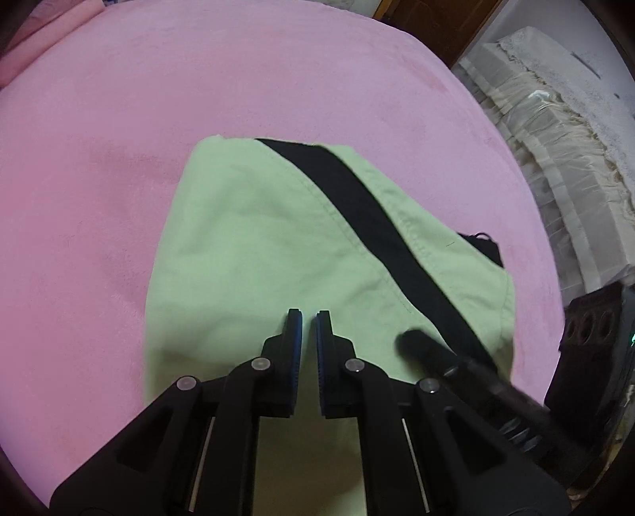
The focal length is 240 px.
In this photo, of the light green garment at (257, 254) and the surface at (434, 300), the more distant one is the surface at (434, 300).
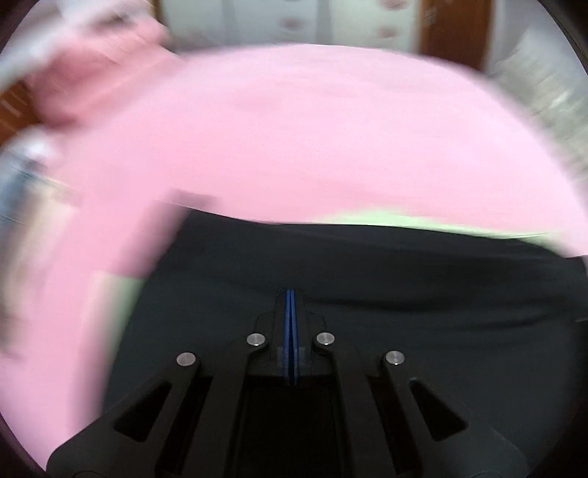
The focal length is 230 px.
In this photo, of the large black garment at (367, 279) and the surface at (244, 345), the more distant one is the large black garment at (367, 279).
